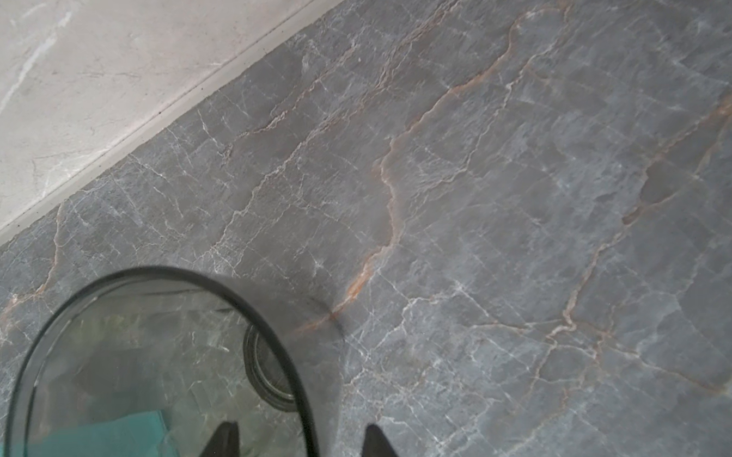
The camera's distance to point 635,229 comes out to 21.2 centimetres.
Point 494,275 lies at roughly 21.3 centimetres from the camera.
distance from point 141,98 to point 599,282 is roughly 29.4 centimetres
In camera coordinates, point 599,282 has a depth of 20.9 centimetres.
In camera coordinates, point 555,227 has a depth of 21.4 centimetres.
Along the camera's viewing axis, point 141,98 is 23.3 centimetres out.
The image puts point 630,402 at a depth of 20.2 centimetres.
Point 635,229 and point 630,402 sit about 7.8 centimetres from each other.
